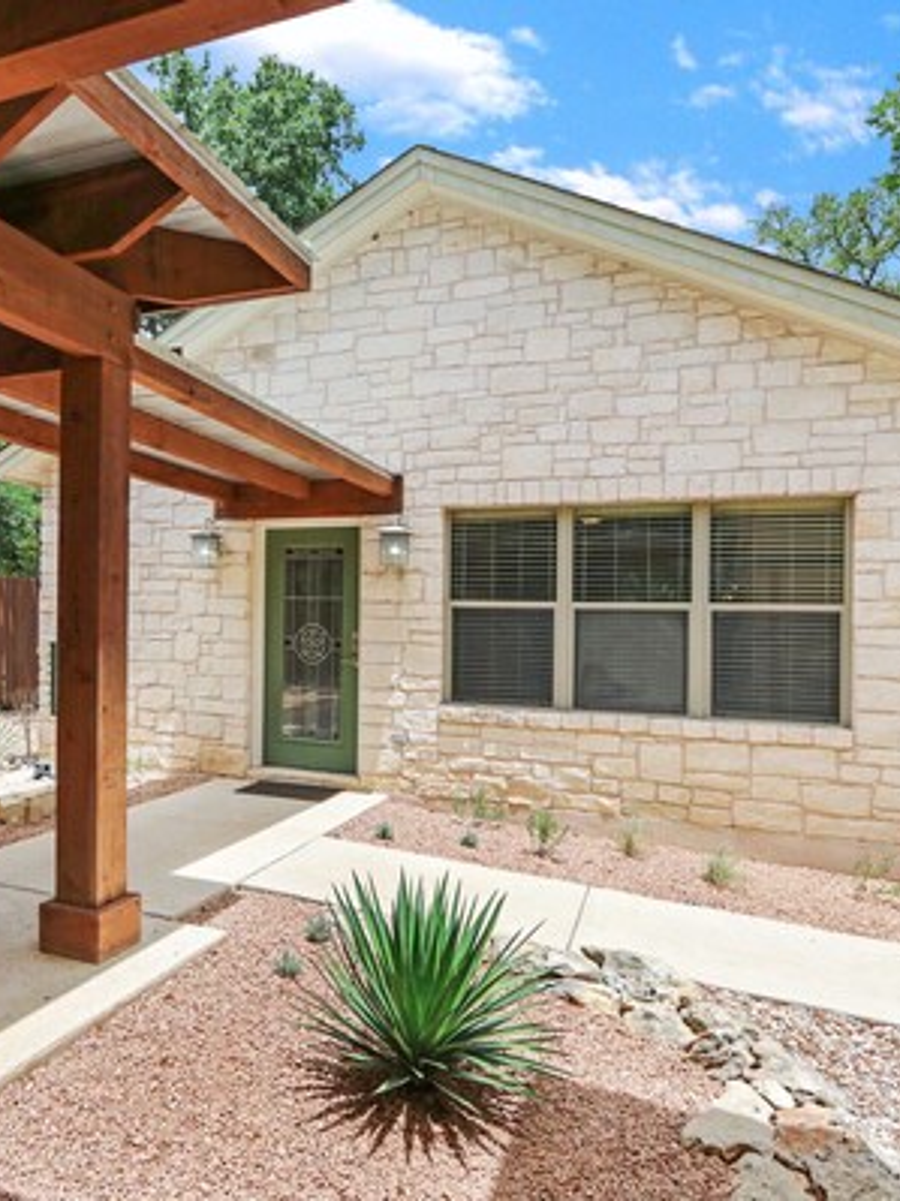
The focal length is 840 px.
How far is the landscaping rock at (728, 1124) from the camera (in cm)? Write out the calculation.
Edges: (682, 1129), (774, 1129)
Physical size ~ 28.2 cm
Size in the image = 774 - 682 = 92 px
Distance from the camera = focal length * physical size / size in the image = 840 * 28.2 / 92 = 257.5 cm
